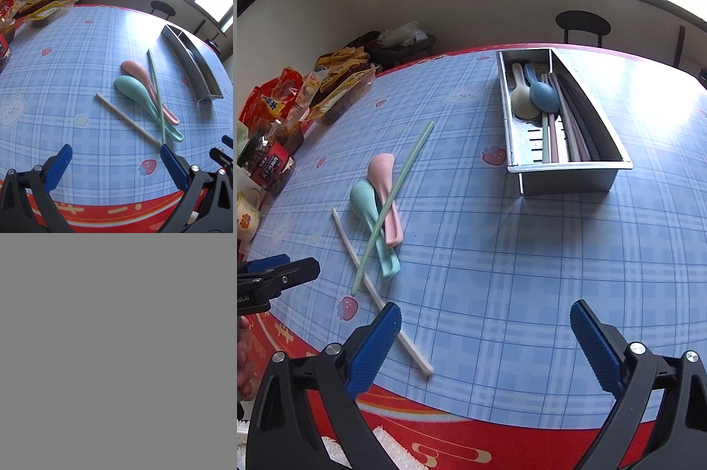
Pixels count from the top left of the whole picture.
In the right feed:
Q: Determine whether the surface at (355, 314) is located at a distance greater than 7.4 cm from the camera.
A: yep
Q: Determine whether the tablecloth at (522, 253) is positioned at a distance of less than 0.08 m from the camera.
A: nope
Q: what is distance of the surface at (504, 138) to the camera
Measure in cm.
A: around 22.5 cm
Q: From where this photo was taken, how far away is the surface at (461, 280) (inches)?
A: around 6.7 in
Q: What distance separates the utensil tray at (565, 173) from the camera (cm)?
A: around 15.2 cm
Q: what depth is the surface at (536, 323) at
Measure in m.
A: around 0.141 m
